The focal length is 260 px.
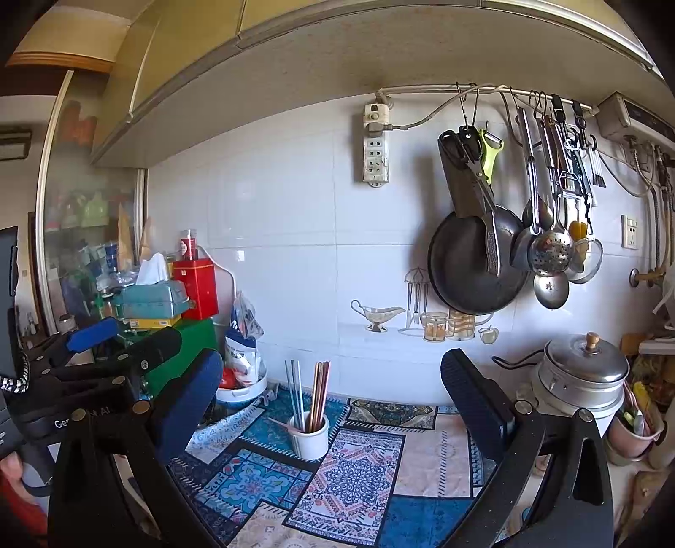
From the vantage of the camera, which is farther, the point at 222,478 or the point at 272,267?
the point at 272,267

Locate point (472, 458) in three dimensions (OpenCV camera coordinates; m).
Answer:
(0.336, 0.424, 0.437)

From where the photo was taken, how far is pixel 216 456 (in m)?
0.482

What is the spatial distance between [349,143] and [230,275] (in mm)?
526

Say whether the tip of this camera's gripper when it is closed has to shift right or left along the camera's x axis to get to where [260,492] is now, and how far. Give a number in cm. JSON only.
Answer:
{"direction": "left", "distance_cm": 14.7}

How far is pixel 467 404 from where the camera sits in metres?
0.087

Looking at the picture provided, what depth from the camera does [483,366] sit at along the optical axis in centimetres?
54.9

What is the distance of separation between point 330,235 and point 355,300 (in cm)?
17.3

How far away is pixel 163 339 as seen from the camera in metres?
0.134

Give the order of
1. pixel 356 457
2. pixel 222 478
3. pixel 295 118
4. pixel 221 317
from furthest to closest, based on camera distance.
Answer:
pixel 221 317
pixel 295 118
pixel 356 457
pixel 222 478

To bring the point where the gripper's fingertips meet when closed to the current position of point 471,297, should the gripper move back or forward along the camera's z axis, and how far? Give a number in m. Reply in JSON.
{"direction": "forward", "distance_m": 0.356}

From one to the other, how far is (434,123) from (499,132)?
0.162 metres

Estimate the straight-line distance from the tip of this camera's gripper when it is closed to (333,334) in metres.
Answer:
0.571

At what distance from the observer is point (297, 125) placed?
62.1cm

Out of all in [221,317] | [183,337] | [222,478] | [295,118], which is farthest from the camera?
[221,317]

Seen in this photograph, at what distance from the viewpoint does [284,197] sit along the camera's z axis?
2.204ft

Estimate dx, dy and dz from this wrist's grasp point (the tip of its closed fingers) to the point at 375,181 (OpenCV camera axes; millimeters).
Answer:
(102, -258, 427)

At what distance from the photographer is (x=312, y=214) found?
2.136 feet

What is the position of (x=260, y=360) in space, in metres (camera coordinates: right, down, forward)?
(-0.196, 0.229, 0.689)

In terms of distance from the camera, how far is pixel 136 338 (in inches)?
23.10

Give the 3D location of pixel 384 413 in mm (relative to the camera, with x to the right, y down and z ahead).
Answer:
(156, 386, 664)

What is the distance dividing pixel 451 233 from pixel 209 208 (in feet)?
2.385

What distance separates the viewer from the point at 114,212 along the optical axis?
825mm

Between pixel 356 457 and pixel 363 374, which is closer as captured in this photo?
pixel 356 457

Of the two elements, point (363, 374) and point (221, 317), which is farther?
point (221, 317)

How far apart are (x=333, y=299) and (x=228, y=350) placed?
32.9 centimetres

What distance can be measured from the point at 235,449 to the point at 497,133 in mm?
991
